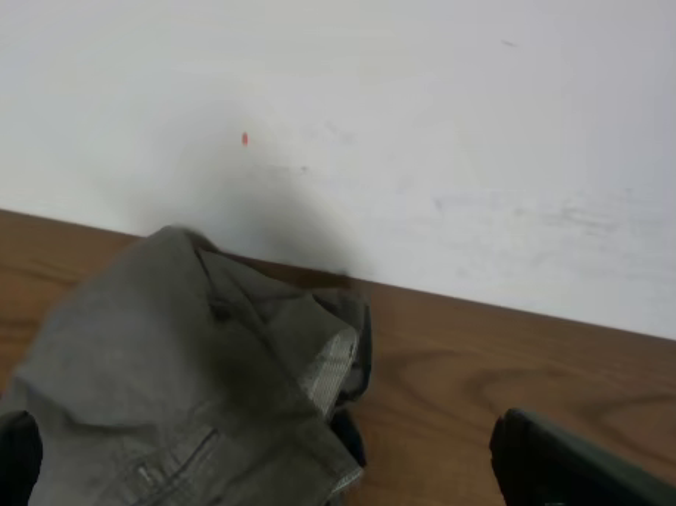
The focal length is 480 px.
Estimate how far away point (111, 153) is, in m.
0.462
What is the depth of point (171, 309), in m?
0.400
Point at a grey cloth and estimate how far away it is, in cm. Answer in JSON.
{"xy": [184, 368], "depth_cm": 38.5}
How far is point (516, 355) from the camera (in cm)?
49.1
